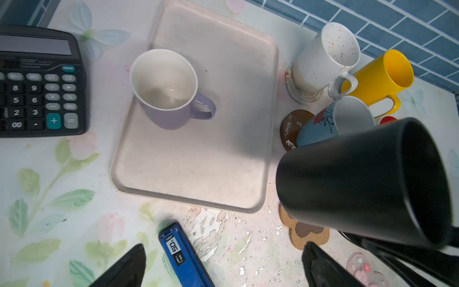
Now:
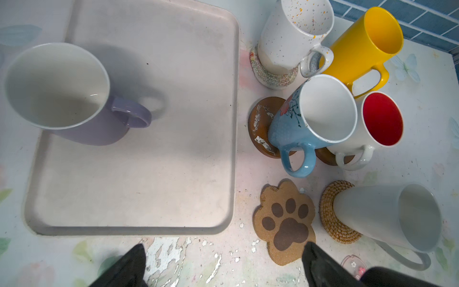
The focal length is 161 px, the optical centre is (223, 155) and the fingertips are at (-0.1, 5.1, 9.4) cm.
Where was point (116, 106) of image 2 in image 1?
[197, 100]
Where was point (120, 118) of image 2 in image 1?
[190, 110]
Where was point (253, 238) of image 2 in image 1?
[278, 224]
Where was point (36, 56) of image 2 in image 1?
[151, 56]
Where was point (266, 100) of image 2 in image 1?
[296, 112]
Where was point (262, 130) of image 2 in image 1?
[292, 136]
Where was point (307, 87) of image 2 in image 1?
[339, 104]
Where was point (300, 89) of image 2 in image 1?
[334, 105]
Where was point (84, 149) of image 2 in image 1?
[155, 131]
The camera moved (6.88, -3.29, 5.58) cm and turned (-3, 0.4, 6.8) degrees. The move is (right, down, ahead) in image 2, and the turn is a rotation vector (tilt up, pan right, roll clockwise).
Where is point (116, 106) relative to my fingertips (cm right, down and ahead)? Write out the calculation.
In image 1: (197, 100)
Lens distortion: small
With the camera's turn undone = (197, 100) rotated by (3, -0.4, -6.8) degrees = (188, 94)
Disparity in x = 188 - 116 = 72 px
Pixels from centre = 188 - 223 = -35 px
Depth = (focal length * move right - pixels from centre * move ahead) / disparity = (161 * 6.88 - (-35) * 5.58) / 72 = (1107.68 - (-195.3)) / 72 = 1302.98 / 72 = 18.1 cm
Right of the camera ~ -12.0 cm
Down from the camera ~ -5.2 cm
From the fingertips = (right, down, depth) - fingertips = (-12.0, -5.2, 18.1) - (-0.1, 5.1, 9.4) = (-11.9, -10.3, 8.7) cm
Would closing now pinch that exact spot? no
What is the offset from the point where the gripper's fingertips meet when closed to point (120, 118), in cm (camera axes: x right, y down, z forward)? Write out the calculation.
In image 1: (190, 110)
Lens distortion: small
With the camera's turn undone = (190, 110) rotated by (3, -0.4, -6.8) degrees = (183, 105)
Disparity in x = 183 - 120 = 63 px
Pixels from centre = 183 - 223 = -40 px
Depth = (focal length * move right - pixels from centre * move ahead) / disparity = (161 * 6.88 - (-40) * 5.58) / 63 = (1107.68 - (-223.2)) / 63 = 1330.88 / 63 = 21.1 cm
Right of the camera ~ -13.5 cm
Down from the camera ~ -4.6 cm
From the fingertips = (right, down, depth) - fingertips = (-13.5, -4.6, 21.1) - (-0.1, 5.1, 9.4) = (-13.4, -9.7, 11.7) cm
Would closing now pinch that exact spot? no
